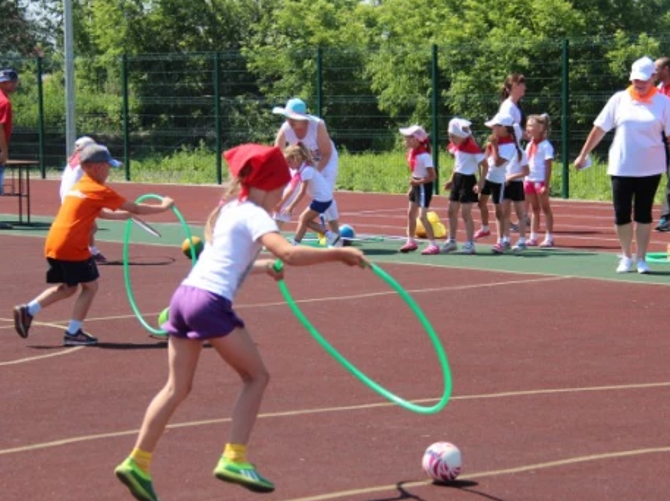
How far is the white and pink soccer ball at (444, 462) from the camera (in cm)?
703.9
